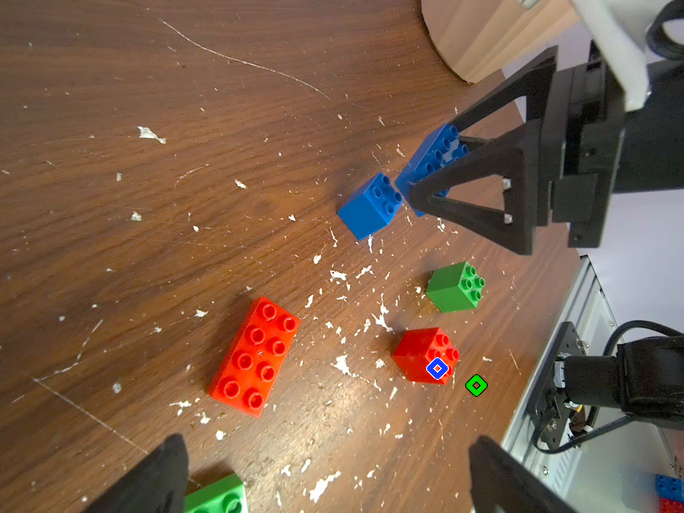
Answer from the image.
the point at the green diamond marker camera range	322 mm
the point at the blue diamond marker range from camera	236 mm
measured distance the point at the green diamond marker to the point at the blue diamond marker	121 mm
